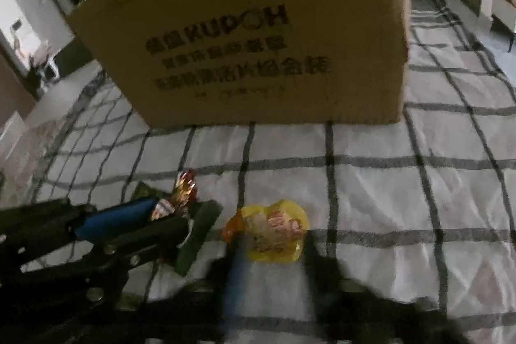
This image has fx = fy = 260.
(1) I want to know how far the box seen at (270, 12) is from the camera.
Solution: 4.4 inches.
(2) Would a 2 inches slot accommodate the yellow snack seen at (277, 226) widthwise?
Solution: Yes.
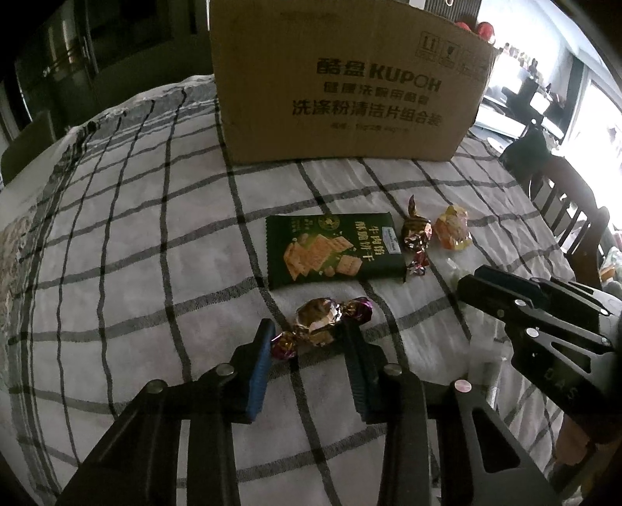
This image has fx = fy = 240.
(3) I want to know how far the green cracker packet seen at (316, 246) is from the camera.
Solution: 5.5 inches.
